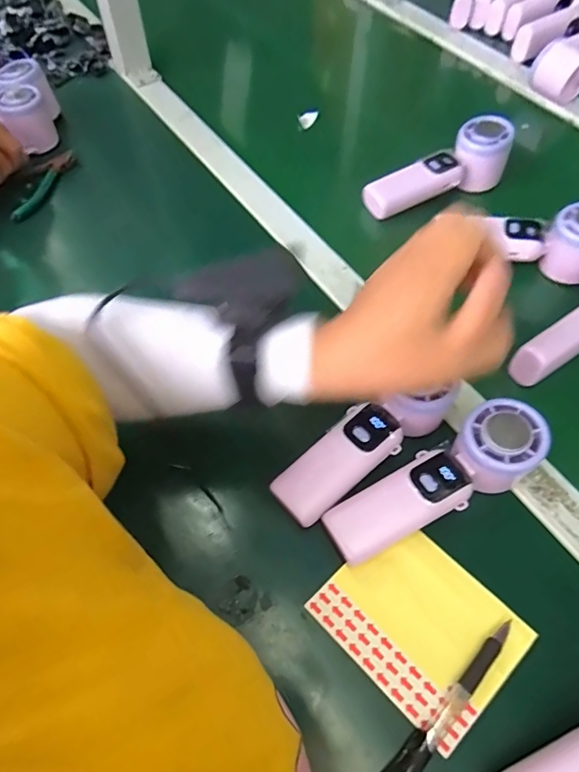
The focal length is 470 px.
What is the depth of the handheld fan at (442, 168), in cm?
53.5
